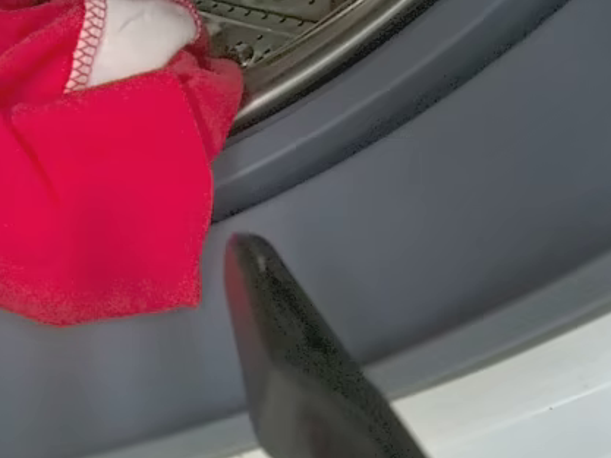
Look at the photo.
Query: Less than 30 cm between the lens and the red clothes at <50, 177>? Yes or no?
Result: yes
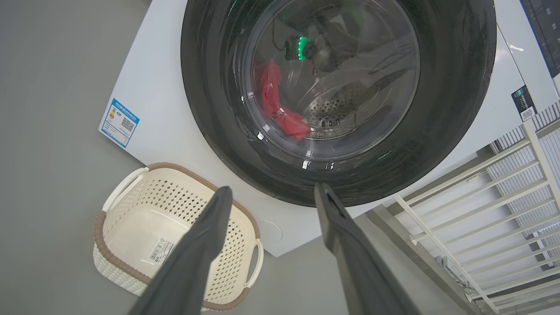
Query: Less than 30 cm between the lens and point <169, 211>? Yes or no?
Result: no
